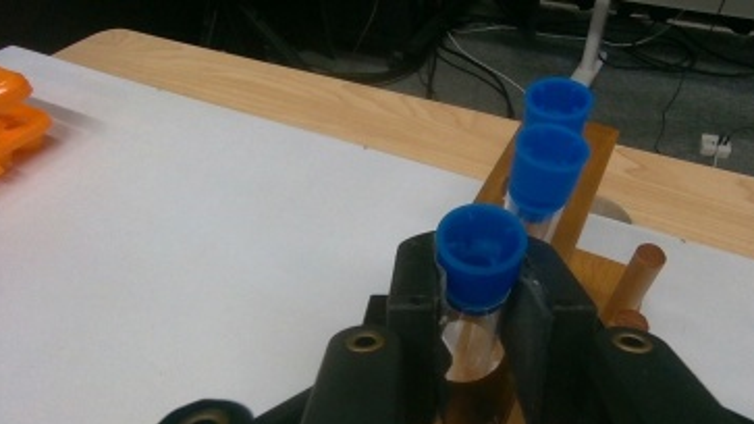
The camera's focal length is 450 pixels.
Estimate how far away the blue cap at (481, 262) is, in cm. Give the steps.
Actual span ≈ 2.0 cm
Edge pixels: (481, 204), (481, 312)
Span in pixels = 312 - 204 = 108 px
Depth = focal length · actual span / span in pixels = 450 · 2.0 / 108 = 8.3 cm
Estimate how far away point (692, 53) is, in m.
1.599
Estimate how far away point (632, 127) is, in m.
1.345
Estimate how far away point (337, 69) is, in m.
1.463
